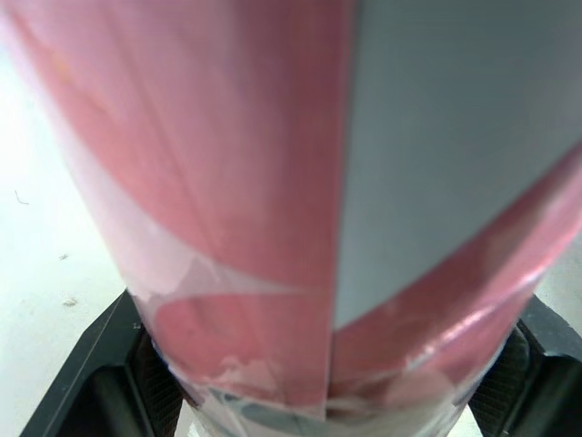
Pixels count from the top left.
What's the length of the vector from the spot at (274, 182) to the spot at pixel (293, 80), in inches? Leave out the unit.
0.5
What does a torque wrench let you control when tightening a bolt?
How much turning force is applied
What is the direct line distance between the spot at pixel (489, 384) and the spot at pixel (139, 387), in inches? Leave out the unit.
2.6
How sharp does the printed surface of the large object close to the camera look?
Blurry and out of focus
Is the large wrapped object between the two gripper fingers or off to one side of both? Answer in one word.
Between
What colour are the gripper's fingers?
The gripper's fingers are black.
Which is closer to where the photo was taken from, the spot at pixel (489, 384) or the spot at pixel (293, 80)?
spot at pixel (293, 80)
